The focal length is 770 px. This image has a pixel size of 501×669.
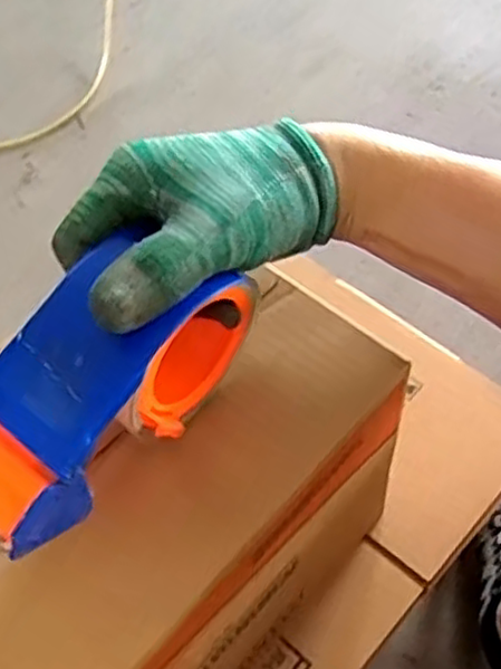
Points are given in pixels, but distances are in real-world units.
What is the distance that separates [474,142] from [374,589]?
35.67 inches

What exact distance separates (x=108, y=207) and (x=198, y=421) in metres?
0.115

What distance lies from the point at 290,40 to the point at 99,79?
0.317 metres

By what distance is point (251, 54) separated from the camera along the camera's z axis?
1294 mm

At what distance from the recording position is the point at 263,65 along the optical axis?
1.289 meters

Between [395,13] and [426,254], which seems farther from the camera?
[395,13]

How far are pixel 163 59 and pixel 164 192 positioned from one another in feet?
3.216

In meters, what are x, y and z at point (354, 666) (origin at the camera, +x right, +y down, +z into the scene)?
(0.071, 0.226, 0.517)

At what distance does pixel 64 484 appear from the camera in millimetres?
298

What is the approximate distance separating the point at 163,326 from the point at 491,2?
1.283 meters

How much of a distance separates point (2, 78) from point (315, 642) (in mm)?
1103

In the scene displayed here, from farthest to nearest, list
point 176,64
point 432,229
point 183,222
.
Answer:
point 176,64 → point 432,229 → point 183,222

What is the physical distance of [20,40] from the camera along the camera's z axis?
128.8 centimetres

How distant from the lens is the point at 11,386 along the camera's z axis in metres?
0.311

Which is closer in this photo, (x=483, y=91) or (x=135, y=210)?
(x=135, y=210)

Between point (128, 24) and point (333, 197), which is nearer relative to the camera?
point (333, 197)

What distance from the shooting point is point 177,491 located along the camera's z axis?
372 mm

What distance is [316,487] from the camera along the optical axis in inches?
15.12

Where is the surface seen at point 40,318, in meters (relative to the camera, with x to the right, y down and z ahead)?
(-0.088, -0.007, 0.323)

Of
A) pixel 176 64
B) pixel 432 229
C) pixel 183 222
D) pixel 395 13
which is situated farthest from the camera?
pixel 395 13

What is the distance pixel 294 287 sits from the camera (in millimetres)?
417

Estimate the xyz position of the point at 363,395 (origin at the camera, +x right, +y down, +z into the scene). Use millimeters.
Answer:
(58, 32, 392)

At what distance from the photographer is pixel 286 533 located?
1.251 feet
